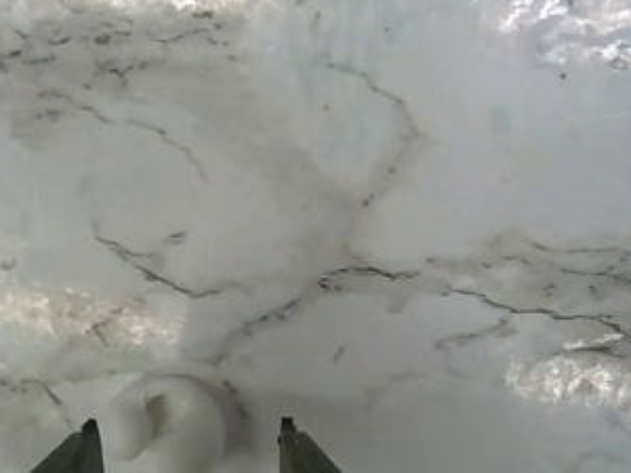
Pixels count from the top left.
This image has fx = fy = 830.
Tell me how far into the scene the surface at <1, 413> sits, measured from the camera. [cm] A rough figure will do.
I'd estimate 19 cm.
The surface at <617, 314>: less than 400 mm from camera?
yes
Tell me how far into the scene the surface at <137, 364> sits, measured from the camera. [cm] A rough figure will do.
Estimated at 18 cm.
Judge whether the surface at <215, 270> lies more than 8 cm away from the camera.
yes
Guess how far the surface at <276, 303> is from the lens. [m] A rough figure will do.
Close to 0.18 m.
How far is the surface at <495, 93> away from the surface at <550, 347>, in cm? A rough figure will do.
Close to 5 cm.
